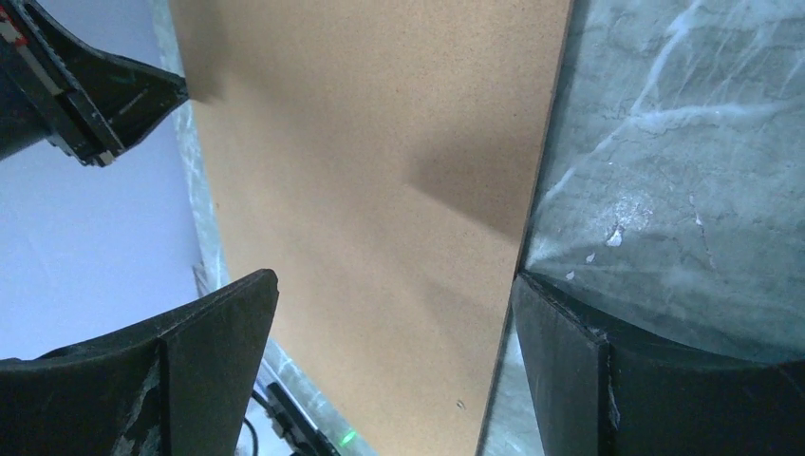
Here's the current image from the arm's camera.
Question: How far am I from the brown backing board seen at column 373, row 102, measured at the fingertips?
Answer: I estimate 79mm.

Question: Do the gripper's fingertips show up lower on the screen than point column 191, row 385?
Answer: No.

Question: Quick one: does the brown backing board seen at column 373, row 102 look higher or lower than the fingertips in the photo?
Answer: In the photo, the brown backing board seen at column 373, row 102 appears higher than the fingertips.

